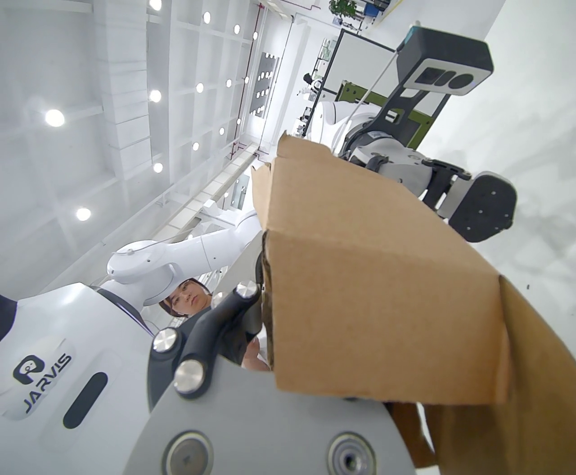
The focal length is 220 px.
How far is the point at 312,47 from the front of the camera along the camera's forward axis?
4686 millimetres

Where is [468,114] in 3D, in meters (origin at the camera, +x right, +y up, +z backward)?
(0.289, 0.171, -0.318)

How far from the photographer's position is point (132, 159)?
4012 mm

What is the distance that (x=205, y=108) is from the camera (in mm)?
5072

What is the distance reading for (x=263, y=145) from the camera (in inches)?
245.11

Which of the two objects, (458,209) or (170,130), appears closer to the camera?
(458,209)

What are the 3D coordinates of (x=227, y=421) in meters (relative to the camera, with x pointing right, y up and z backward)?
(-0.015, -0.050, -0.049)

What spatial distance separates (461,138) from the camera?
0.323 m

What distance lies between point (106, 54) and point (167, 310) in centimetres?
407.8

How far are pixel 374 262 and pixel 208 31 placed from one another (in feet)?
19.141

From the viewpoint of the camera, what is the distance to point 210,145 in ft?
18.817

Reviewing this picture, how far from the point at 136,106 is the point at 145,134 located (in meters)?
0.523

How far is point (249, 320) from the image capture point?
0.078m

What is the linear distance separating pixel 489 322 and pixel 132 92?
4964 millimetres

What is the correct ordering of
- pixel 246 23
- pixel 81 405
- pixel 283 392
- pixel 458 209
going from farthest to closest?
pixel 246 23 → pixel 81 405 → pixel 458 209 → pixel 283 392

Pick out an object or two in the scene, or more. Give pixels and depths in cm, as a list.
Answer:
- carton [369, 288]: 6.0 cm

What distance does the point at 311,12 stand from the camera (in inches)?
170.76

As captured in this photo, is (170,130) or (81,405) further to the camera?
(170,130)
